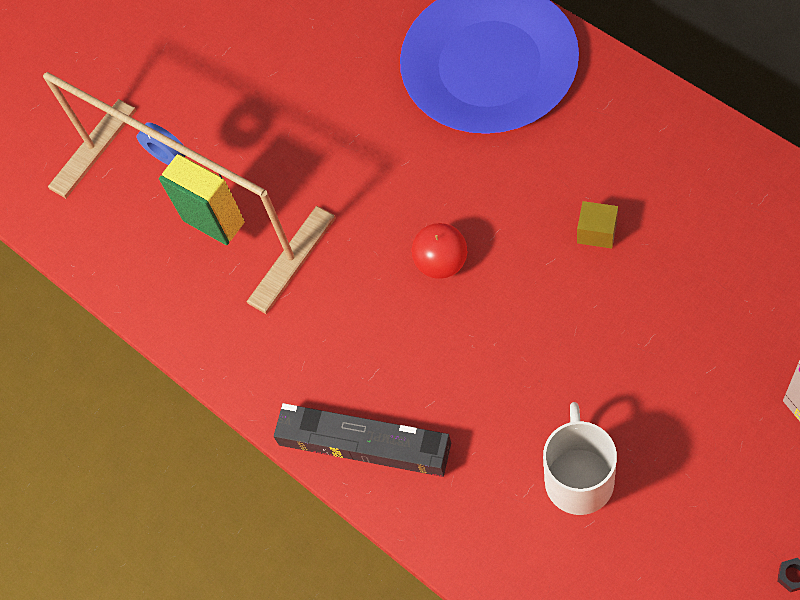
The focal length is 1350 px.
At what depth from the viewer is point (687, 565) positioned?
1.540 metres

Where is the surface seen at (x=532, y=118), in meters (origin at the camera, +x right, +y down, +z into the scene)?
(0.175, -0.240, 1.782)

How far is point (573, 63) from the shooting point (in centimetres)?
181.0

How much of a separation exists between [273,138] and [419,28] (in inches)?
9.99

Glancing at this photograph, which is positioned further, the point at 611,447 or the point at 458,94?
the point at 458,94

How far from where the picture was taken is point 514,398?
5.401 feet

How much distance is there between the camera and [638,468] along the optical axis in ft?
5.225

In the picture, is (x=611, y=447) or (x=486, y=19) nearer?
(x=611, y=447)

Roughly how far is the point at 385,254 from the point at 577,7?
0.663 m

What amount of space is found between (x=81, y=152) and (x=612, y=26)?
858mm

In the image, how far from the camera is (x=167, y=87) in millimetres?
1894

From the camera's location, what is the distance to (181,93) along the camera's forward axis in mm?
1888

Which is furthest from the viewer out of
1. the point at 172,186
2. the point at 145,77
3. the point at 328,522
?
the point at 328,522

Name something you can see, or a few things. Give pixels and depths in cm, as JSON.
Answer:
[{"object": "plate", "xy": [489, 62], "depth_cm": 184.4}, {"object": "sponge", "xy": [202, 199], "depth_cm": 162.7}]

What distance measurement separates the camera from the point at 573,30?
1.830 metres

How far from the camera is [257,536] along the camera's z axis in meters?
2.454

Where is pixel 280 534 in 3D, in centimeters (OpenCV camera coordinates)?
(-21.7, 42.6, 245.0)

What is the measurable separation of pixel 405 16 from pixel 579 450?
67.9cm
